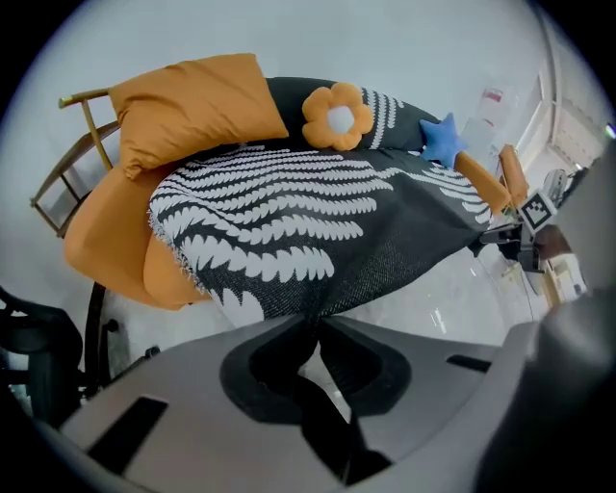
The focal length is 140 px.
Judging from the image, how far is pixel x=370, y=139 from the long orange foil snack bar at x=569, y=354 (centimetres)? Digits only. Not in frame
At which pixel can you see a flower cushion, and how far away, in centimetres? x=337, y=116, 45.2 centimetres
